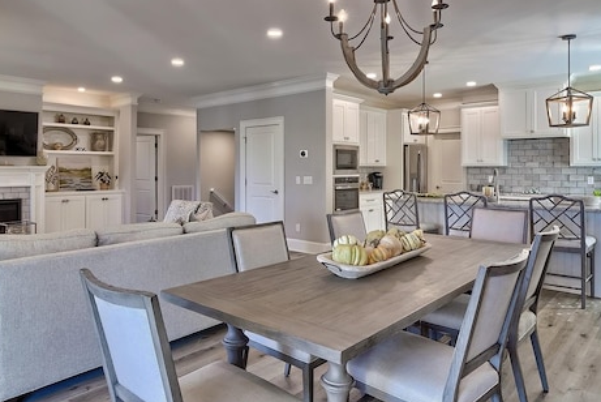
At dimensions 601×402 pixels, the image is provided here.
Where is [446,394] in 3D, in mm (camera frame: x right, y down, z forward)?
(499, 662, 1513)

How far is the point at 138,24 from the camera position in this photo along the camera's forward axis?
3.73m

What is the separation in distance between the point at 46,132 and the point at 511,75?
288 inches

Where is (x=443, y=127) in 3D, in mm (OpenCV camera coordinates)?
(2656, -1381, 7968)

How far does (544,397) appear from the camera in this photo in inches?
96.3

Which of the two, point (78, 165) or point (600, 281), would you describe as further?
point (78, 165)

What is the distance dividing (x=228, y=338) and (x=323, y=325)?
2.42 ft

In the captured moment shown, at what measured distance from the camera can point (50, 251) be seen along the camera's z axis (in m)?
2.35

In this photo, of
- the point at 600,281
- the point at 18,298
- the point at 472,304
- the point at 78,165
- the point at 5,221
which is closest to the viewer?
the point at 472,304

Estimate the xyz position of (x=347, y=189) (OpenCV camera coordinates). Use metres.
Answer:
(0.70, -0.18, 6.45)

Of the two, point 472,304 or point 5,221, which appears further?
point 5,221

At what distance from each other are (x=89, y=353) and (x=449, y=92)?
658 centimetres

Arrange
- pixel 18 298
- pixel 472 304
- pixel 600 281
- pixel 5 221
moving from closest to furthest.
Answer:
1. pixel 472 304
2. pixel 18 298
3. pixel 600 281
4. pixel 5 221

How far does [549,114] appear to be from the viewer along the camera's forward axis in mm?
5347

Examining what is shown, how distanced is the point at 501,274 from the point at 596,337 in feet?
8.23

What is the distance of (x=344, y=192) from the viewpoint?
6407 mm

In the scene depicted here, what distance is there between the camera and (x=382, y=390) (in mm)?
1658

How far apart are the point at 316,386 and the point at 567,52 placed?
449 cm

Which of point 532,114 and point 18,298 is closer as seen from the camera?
point 18,298

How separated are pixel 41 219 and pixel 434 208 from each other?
553 cm

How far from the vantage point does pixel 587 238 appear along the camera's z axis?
13.8ft

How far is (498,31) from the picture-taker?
4.01 metres

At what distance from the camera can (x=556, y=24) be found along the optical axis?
3.80m
